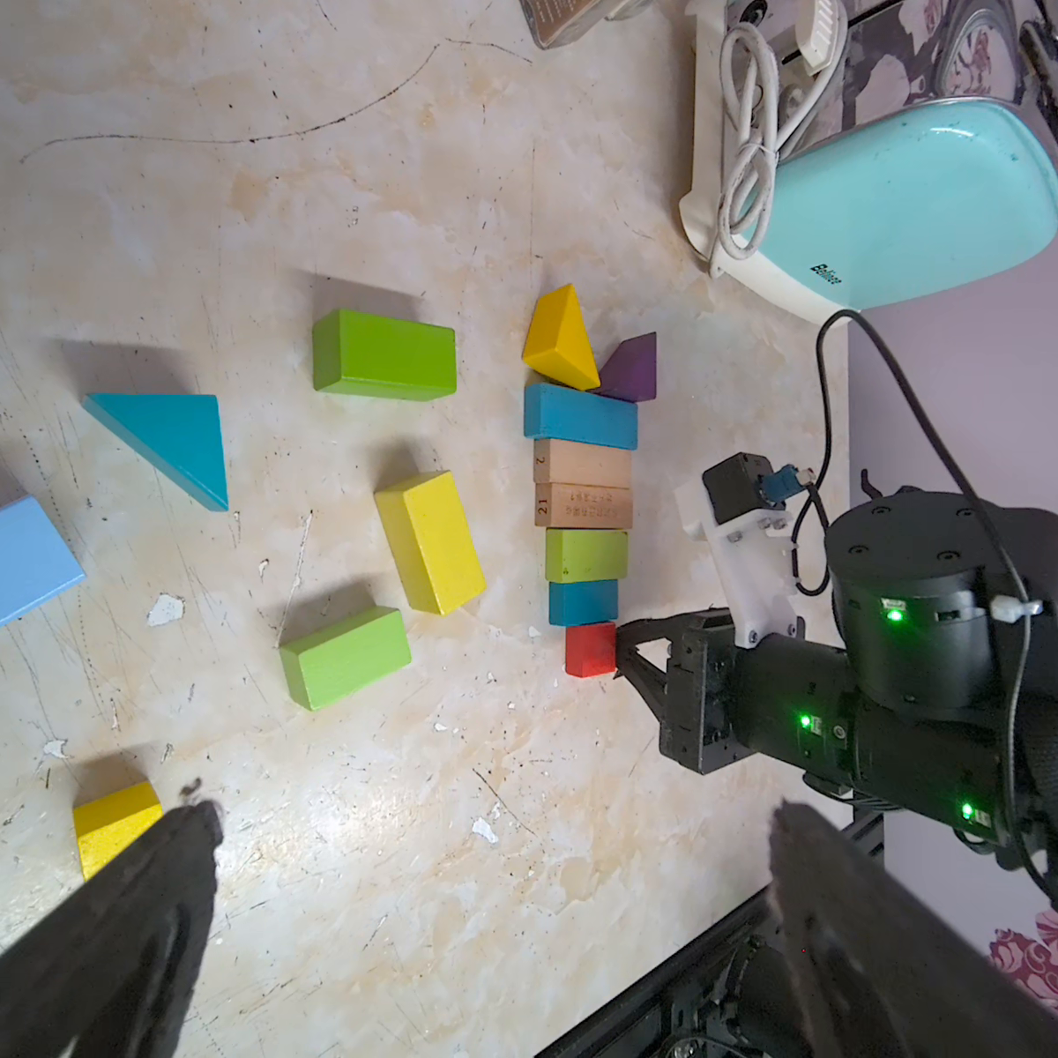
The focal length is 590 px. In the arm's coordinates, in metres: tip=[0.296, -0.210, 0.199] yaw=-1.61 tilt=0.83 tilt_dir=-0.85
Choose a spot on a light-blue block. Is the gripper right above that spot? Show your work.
Light-blue block: pixel (3, 560)
Where the gripper would land: (197, 667)
Gap right in the picture ≈ -0.064 m
Gap up in the picture ≈ 0.042 m
Picture right, in the arm's axes = (cos(yaw), sin(yaw)) = (cos(-1.61), sin(-1.61)) = (-0.039, -0.999)
Picture up, in the arm's axes = (-sin(yaw), cos(yaw)) = (0.999, -0.039)
Move = gap right × picture right + gap up × picture up = -0.064 × (-0.039, -0.999) + 0.042 × (0.999, -0.039) = (0.044, 0.062) m
Goal = tip + move = (0.296, -0.210) + (0.044, 0.062) = (0.340, -0.148) m
Length of the move = √(0.044² + 0.062²) = 0.076 m
Lined up (within 0.02 m)? 0.076 ≥ 0.02, so no
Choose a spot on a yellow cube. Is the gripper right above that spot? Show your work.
Yellow cube: pixel (426, 523)
Where the gripper would land: (197, 667)
Gap right in the picture ≈ 0.089 m
Gap up in the picture ≈ 0.057 m
Picture right, in the arm's axes = (cos(yaw), sin(yaw)) = (cos(-1.61), sin(-1.61)) = (-0.039, -0.999)
Picture up, in the arm's axes = (-sin(yaw), cos(yaw)) = (0.999, -0.039)
Move = gap right × picture right + gap up × picture up = 0.089 × (-0.039, -0.999) + 0.057 × (0.999, -0.039) = (0.053, -0.091) m
Goal = tip + move = (0.296, -0.210) + (0.053, -0.091) = (0.349, -0.301) m
Length of the move = √(0.053² + (-0.091)²) = 0.105 m
Lined up (within 0.02 m)? 0.105 ≥ 0.02, so no
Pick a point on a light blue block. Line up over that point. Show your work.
Light blue block: pixel (567, 413)
Where the gripper would land: (197, 667)
Gap right in the picture ≈ 0.196 m
Gap up in the picture ≈ 0.122 m
Picture right, in the arm's axes = (cos(yaw), sin(yaw)) = (cos(-1.61), sin(-1.61)) = (-0.039, -0.999)
Picture up, in the arm's axes = (-sin(yaw), cos(yaw)) = (0.999, -0.039)
Move = gap right × picture right + gap up × picture up = 0.196 × (-0.039, -0.999) + 0.122 × (0.999, -0.039) = (0.114, -0.201) m
Goal = tip + move = (0.296, -0.210) + (0.114, -0.201) = (0.410, -0.411) m
Length of the move = √(0.114² + (-0.201)²) = 0.231 m
Lined up before the move (within 0.02 m)? 0.231 ≥ 0.02, so no
